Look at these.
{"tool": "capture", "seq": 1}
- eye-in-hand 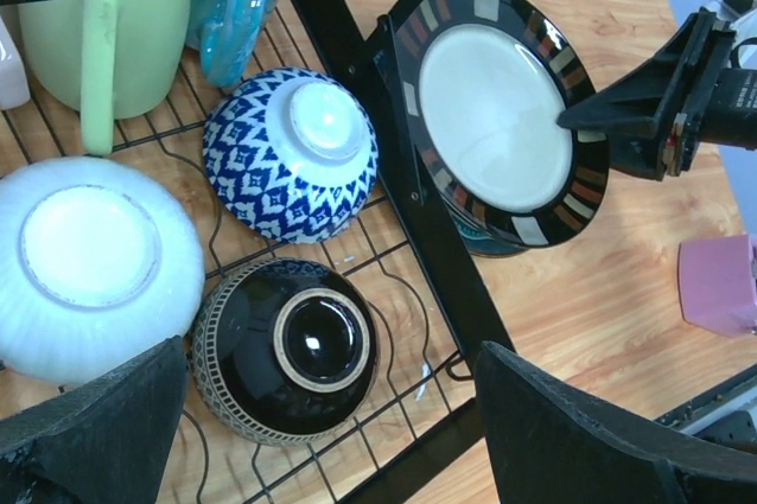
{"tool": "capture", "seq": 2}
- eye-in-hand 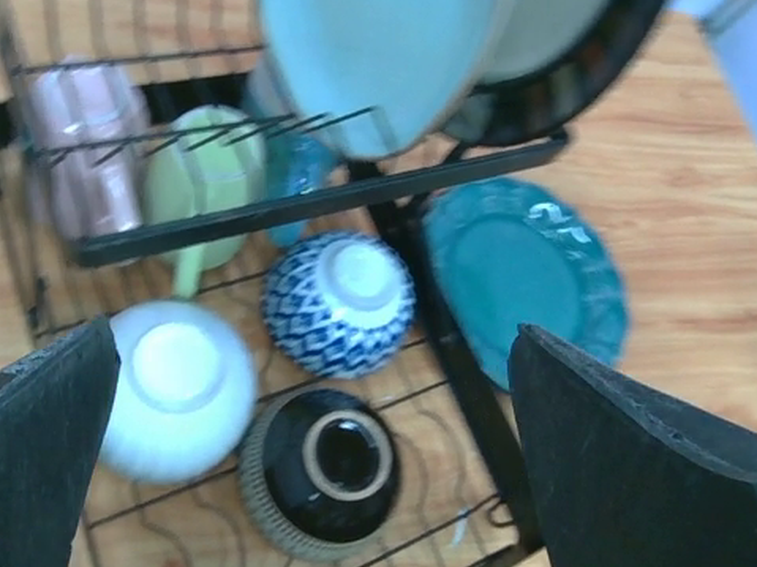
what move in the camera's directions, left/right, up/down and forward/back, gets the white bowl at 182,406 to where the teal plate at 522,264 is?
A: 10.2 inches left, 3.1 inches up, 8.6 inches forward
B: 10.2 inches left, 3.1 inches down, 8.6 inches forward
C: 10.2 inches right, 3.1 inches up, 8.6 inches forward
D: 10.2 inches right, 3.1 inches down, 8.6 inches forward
C
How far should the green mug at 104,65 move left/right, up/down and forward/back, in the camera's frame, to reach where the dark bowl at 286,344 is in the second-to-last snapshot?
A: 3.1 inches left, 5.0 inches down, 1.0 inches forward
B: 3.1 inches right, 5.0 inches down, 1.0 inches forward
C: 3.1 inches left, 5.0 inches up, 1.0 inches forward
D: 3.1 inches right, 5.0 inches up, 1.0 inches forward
B
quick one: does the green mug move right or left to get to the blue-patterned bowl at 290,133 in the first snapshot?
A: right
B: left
A
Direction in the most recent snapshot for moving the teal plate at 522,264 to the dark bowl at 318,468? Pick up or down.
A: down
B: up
A
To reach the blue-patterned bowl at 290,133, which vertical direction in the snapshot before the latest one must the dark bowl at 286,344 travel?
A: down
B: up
B
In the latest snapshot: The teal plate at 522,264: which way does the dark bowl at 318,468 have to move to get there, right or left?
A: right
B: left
A
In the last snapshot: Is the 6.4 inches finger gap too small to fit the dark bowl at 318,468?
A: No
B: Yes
A
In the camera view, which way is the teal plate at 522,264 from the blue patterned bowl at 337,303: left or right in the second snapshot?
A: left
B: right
B
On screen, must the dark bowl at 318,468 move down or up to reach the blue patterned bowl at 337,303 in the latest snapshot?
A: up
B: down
A
